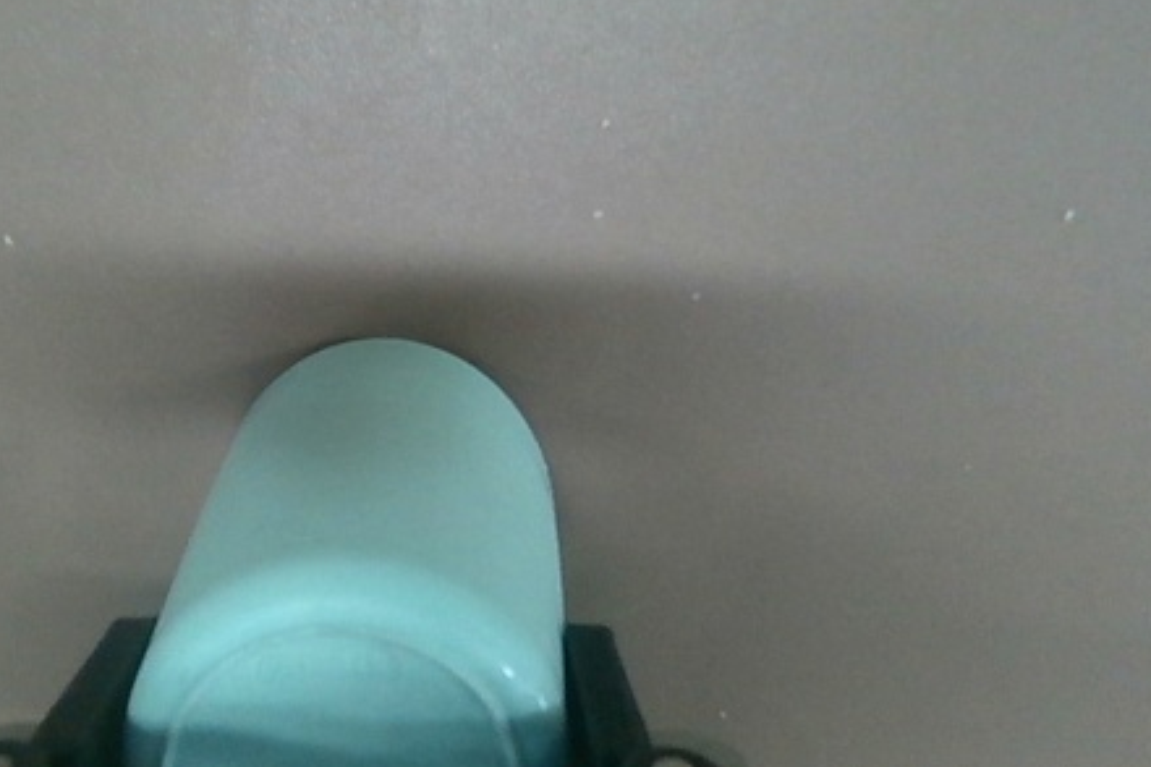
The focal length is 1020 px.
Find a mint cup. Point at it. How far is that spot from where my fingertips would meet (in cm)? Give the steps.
Where the fingertips would meet: pixel (369, 676), depth ≈ 16.4 cm
Mint cup: pixel (351, 763), depth ≈ 11.8 cm
Ahead = object depth - fingertip depth = 11.8 - 16.4 = -4.6 cm
Right of the fingertips ≈ 0.1 cm
Down from the fingertips ≈ -0.6 cm
Total distance = sqrt(ahead^2 + right^2 + down^2) = sqrt((-4.6)^2 + 0.1^2 + (-0.6)^2) = 4.6 cm
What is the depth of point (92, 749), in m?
0.122
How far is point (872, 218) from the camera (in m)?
0.191
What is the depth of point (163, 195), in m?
0.195
